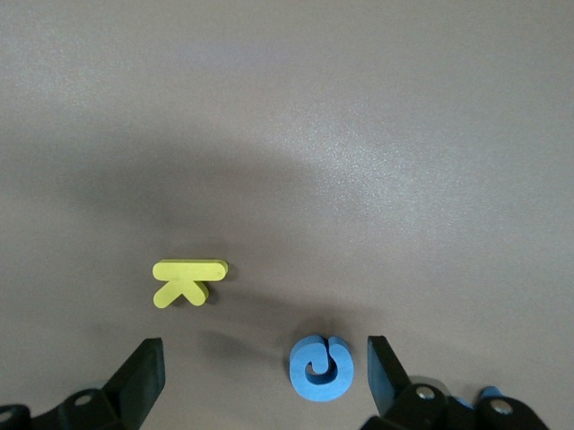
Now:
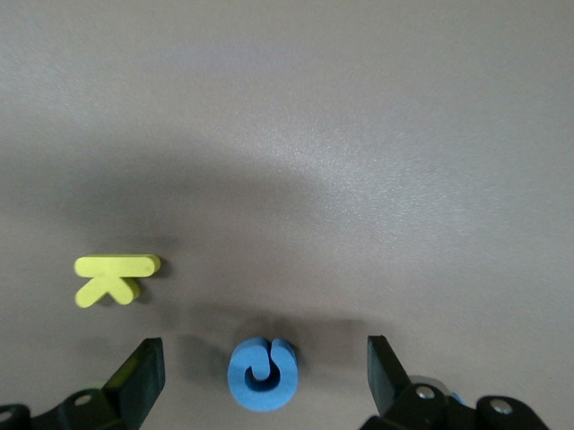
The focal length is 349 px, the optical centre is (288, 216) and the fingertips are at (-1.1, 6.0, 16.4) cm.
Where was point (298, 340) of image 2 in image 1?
[351, 338]
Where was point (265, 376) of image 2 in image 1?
[324, 370]
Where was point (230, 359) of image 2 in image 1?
[291, 355]
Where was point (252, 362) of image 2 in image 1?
[312, 358]
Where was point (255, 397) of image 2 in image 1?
[314, 389]
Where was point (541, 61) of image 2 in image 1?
out of view
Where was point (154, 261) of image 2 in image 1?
[224, 266]
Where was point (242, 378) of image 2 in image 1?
[303, 372]
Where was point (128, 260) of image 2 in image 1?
[201, 265]
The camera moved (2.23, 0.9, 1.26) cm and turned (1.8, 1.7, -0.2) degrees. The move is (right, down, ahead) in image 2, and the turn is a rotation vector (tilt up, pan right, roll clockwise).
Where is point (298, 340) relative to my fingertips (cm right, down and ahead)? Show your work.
In image 1: (351, 338)
Lens distortion: small
Corrected for the turn = (351, 338) rotated by (-1.8, -1.7, 0.2) degrees = (341, 350)
Parallax in x = 341 - 298 = 43 px
Pixels from centre = 341 - 288 = 53 px
Depth = (focal length * move right - pixels from centre * move ahead) / parallax = (349 * 2.23 - 53 * 1.26) / 43 = (778.27 - 66.78) / 43 = 711.49 / 43 = 16.5 cm
Right of the camera = (x - centre x) * depth / focal length = (298 - 288) * 16.5 / 349 = 0.5 cm
Down from the camera = (y - centre y) * depth / focal length = (340 - 216) * 16.5 / 349 = 5.9 cm
From the fingertips = (right, down, depth) - fingertips = (0.5, 5.9, 16.5) - (-1.1, 6.0, 16.4) = (1.6, -0.1, 0.1) cm
Between the fingers? yes
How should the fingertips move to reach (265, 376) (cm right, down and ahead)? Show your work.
In image 1: (324, 370)
Lens distortion: small
Corrected for the turn = (324, 370) rotated by (-1.8, -1.7, 0.2) degrees = (313, 383)
Parallax in x = 313 - 265 = 48 px
Pixels from centre = 313 - 288 = 25 px
Depth = (focal length * move right - pixels from centre * move ahead) / parallax = (349 * 2.23 - 25 * 1.26) / 48 = (778.27 - 31.5) / 48 = 746.77 / 48 = 15.6 cm
Right of the camera = (x - centre x) * depth / focal length = (265 - 288) * 15.6 / 349 = -1.0 cm
Down from the camera = (y - centre y) * depth / focal length = (376 - 216) * 15.6 / 349 = 7.2 cm
From the fingertips = (right, down, depth) - fingertips = (-1.0, 7.2, 15.6) - (-1.1, 6.0, 16.4) = (0.1, 1.2, -0.8) cm
Between the fingers? maybe
